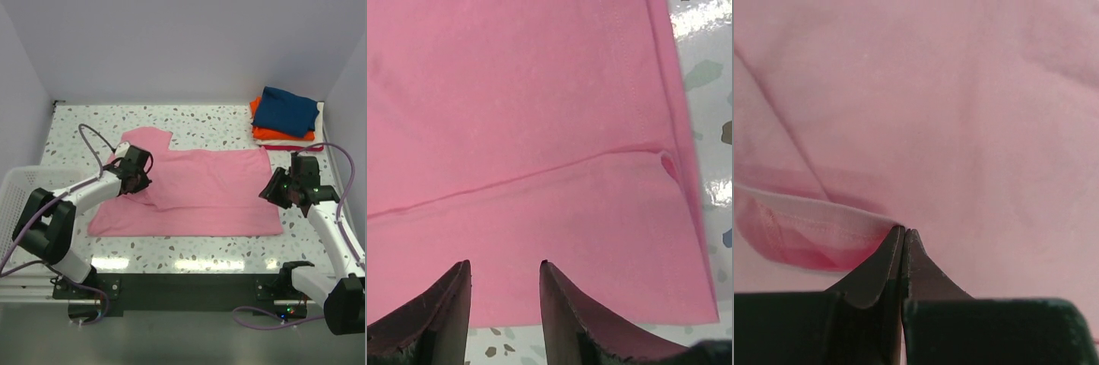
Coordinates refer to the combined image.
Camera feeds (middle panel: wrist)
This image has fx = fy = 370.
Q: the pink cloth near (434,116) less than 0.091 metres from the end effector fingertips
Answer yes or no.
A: no
